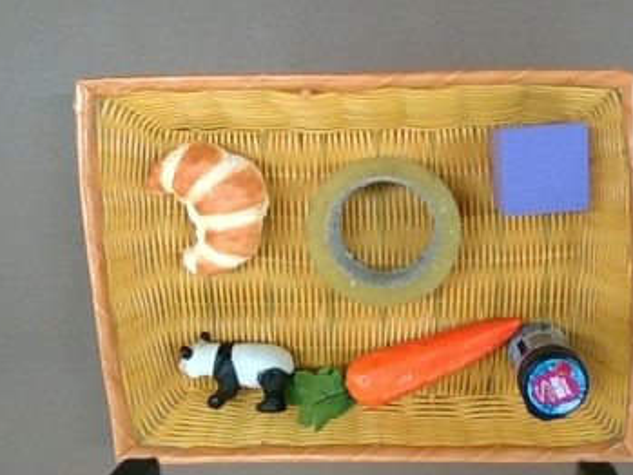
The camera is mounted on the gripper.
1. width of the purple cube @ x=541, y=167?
approximately 66 millimetres
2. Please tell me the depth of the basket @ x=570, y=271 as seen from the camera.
approximately 558 millimetres
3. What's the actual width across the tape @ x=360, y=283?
approximately 111 millimetres
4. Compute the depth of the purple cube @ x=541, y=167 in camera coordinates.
approximately 487 millimetres
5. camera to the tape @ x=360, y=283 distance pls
approximately 518 millimetres
